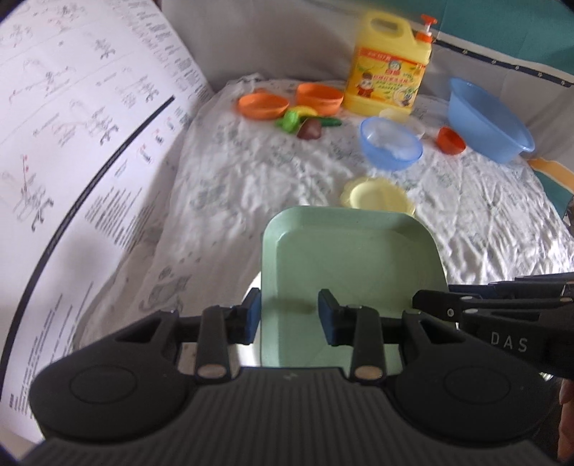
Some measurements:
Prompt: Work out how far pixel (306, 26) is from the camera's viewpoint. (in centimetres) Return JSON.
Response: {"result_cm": 48.8}

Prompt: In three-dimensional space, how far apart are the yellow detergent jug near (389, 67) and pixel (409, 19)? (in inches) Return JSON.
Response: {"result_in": 8.9}

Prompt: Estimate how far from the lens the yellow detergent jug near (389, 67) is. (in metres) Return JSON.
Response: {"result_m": 0.413}

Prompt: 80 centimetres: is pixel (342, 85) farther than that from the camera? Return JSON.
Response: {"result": false}

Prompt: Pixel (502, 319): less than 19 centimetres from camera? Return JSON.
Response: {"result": true}

